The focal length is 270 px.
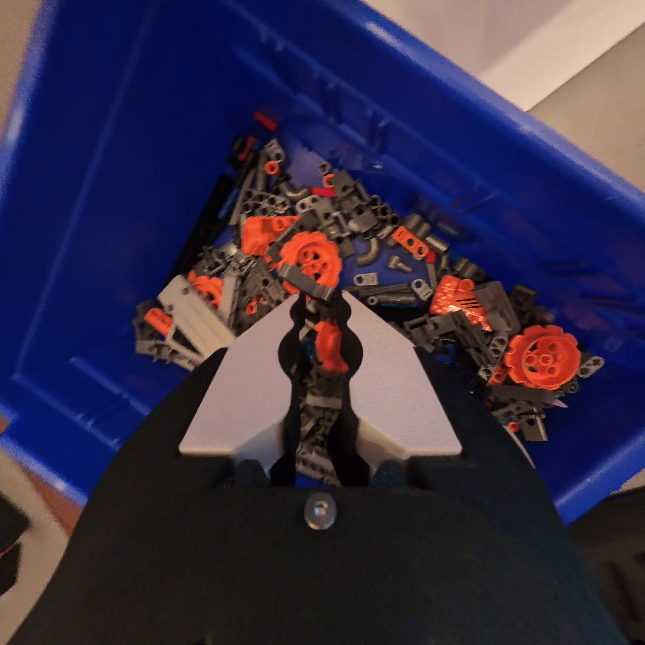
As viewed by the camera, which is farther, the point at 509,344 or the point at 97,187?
the point at 509,344

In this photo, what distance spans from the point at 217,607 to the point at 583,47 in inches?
10.20

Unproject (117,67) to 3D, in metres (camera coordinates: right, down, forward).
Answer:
(-0.077, -0.096, 0.102)

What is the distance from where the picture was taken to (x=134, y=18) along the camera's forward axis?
98 millimetres

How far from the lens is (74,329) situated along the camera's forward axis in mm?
157

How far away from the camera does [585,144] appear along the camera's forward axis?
0.152m

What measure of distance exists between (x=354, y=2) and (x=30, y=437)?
21.0 cm

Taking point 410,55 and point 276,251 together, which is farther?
point 276,251

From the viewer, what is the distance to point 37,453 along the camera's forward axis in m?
0.125

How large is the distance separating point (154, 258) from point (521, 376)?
0.778ft

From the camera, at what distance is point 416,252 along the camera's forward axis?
162 millimetres

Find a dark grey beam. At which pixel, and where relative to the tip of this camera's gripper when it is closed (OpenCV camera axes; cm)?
(305, 281), offset (-0.9, -0.7, -0.5)

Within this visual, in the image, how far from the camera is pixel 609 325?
12.6 cm

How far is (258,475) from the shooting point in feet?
0.188

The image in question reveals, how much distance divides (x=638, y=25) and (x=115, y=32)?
0.789ft

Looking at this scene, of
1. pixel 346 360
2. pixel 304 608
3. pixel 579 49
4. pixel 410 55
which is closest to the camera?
pixel 304 608

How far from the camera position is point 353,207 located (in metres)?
0.159

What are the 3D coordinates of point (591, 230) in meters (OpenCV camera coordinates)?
(0.084, -0.029, 0.084)
